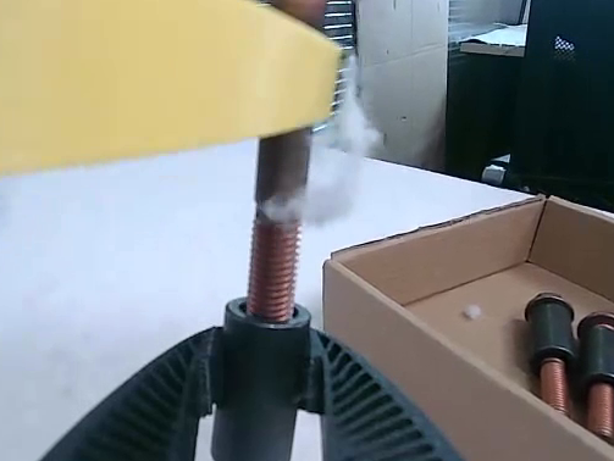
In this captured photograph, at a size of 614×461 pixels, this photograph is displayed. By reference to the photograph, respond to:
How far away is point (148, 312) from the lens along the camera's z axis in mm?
297

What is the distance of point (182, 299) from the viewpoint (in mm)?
310

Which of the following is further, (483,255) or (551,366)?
(483,255)

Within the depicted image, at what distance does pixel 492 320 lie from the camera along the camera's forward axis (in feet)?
0.932

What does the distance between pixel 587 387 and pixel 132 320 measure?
8.61 inches

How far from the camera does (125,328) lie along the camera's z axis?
28.4cm

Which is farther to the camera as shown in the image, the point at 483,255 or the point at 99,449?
the point at 483,255

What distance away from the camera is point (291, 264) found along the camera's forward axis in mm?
116

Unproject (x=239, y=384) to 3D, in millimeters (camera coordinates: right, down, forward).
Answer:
(-15, 34, 118)

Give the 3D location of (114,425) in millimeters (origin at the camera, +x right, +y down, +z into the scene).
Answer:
(-33, 33, 91)

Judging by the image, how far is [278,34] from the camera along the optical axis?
0.243 feet

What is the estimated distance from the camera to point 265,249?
0.113 metres

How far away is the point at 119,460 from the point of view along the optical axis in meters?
0.083

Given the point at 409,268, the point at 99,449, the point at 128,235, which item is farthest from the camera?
the point at 128,235

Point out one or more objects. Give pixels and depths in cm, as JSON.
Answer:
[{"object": "dark sleeve", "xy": [254, 429], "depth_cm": 12.1}]

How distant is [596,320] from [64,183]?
0.420 meters

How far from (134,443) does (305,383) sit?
0.043 metres
